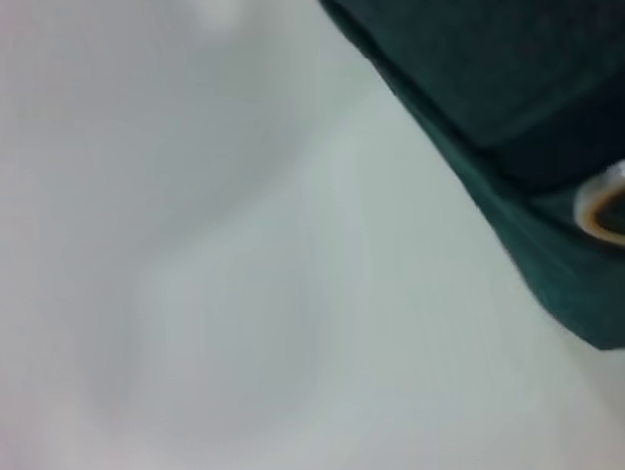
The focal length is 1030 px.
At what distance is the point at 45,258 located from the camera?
270mm

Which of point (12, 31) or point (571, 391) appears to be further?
point (12, 31)

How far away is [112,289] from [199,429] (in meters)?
0.042

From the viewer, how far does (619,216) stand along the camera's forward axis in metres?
0.144

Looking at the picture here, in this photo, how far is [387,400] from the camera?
0.808 feet

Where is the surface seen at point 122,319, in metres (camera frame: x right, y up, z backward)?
(-0.047, -0.021, -0.263)

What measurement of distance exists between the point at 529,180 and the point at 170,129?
0.143 metres

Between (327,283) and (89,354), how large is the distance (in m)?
0.062

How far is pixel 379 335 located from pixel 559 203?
4.22 inches

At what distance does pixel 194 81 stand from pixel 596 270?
137mm

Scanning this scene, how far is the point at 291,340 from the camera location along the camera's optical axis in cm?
25.4

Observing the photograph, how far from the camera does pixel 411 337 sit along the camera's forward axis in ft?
0.814

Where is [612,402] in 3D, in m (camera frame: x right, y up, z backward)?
(0.070, -0.039, -0.236)

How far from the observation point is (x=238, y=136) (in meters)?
0.267

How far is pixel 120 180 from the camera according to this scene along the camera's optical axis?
0.888 feet

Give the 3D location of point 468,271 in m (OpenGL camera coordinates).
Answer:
(0.038, -0.009, -0.248)

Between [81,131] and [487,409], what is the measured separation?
0.412ft

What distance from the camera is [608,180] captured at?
135mm

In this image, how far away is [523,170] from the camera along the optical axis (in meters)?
0.143
